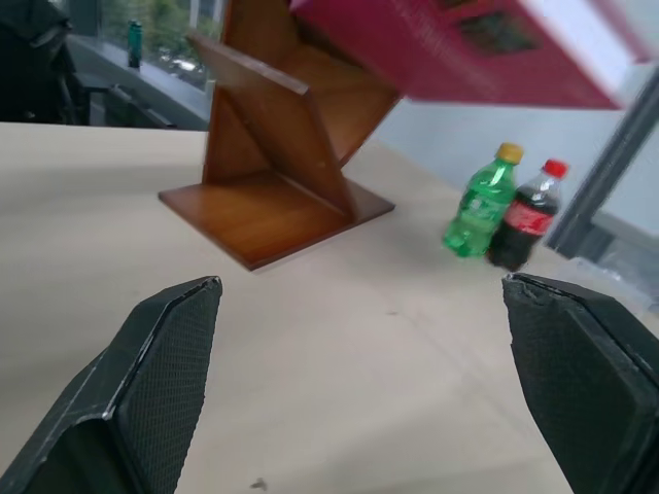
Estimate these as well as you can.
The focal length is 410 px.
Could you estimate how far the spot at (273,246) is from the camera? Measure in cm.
43.7 centimetres

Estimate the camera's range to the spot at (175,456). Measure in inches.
2.9 inches

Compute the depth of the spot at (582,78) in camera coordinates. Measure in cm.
29.9 centimetres

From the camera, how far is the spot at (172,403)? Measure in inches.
2.8 inches

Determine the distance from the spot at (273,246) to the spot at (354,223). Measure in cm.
13.6 centimetres

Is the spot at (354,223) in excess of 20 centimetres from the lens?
yep

